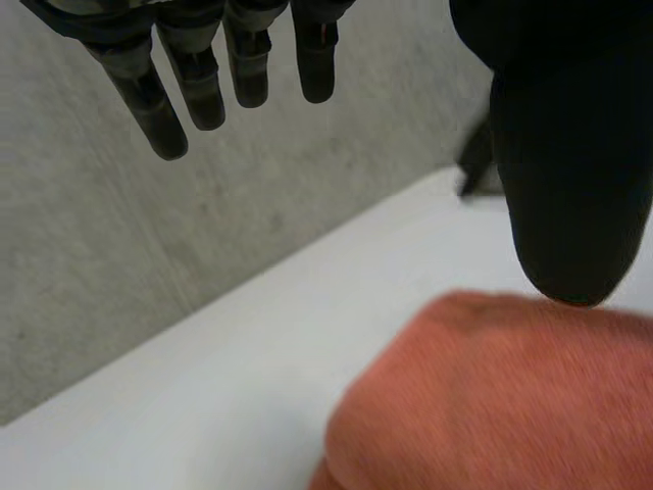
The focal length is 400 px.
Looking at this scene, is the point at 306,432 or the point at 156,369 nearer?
the point at 306,432

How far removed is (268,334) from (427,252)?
0.776 feet

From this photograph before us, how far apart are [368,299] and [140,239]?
1.234ft

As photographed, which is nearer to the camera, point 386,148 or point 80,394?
point 80,394

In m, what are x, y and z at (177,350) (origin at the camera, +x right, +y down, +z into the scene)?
(-0.210, 0.143, 0.557)

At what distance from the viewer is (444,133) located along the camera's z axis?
978mm

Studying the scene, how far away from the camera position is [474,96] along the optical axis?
3.372 feet

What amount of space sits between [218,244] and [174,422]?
34.6cm

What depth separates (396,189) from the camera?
2.977 ft

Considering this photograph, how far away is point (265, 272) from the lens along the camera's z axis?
734 mm

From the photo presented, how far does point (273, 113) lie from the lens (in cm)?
72.8

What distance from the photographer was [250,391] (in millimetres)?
399

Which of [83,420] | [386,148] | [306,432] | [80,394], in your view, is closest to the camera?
[306,432]

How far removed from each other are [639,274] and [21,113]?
73.3 centimetres

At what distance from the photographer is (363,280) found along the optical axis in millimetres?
541

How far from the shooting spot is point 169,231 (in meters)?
0.65

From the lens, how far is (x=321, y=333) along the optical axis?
45.2 cm

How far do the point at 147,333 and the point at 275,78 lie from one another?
19.41 inches

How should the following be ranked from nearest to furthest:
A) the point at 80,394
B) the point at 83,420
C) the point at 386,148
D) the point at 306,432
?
the point at 306,432 → the point at 83,420 → the point at 80,394 → the point at 386,148

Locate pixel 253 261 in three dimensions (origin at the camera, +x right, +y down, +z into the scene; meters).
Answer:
(-0.135, 0.024, 0.731)

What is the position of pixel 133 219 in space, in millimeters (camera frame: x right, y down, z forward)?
(-299, -44, 614)

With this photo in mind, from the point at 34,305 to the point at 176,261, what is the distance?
0.20 m

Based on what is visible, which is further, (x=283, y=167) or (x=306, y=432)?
(x=283, y=167)
